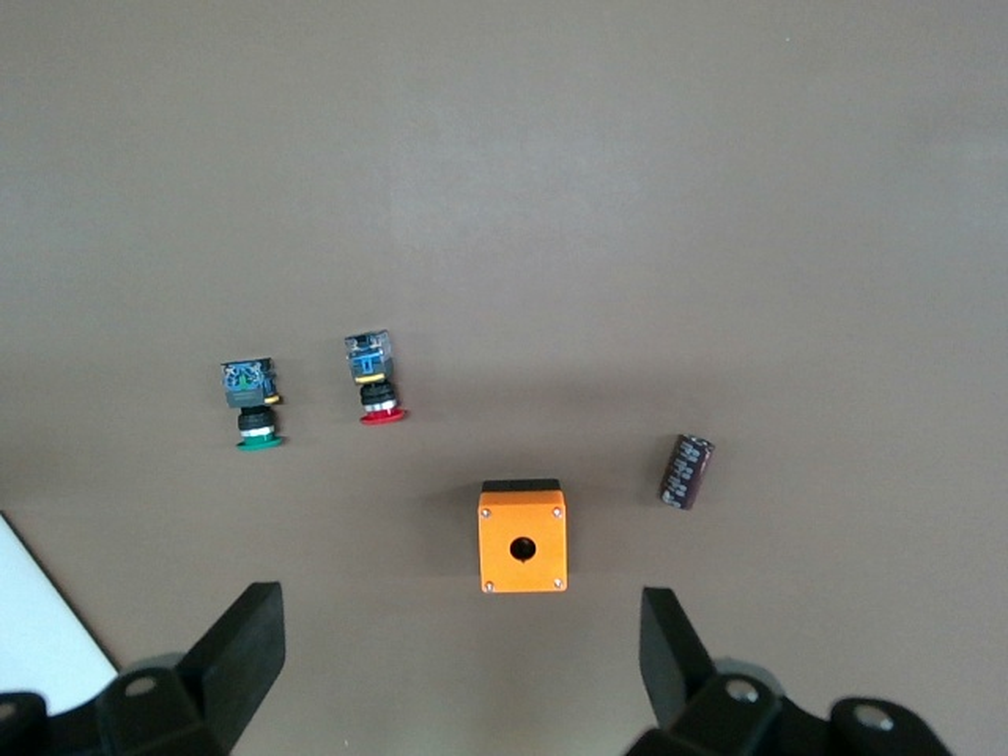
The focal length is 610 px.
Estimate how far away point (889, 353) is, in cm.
53.6
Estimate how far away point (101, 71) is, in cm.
49.8
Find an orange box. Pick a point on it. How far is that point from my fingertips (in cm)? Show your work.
Where the fingertips would meet: at (467, 602), depth ≈ 16.4 cm
Orange box: at (523, 512), depth ≈ 50.3 cm
Forward = object depth − fingertip depth = 50.3 − 16.4 = 33.9 cm
Right of the fingertips ≈ 2.4 cm
Down from the fingertips ≈ 4.9 cm
Distance = √(forward² + right² + down²) = √(33.9² + 2.4² + 4.9²) = 34.3 cm
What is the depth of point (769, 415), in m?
0.55
